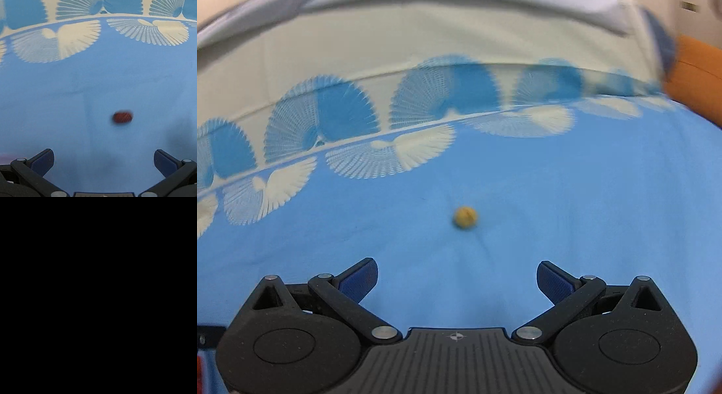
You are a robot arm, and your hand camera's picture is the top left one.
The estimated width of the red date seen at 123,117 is 2.1 cm.
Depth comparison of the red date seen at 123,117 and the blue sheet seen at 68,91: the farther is the blue sheet.
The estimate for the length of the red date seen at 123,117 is 3.6 cm.
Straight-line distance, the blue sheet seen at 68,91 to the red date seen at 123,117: 12.5 cm.
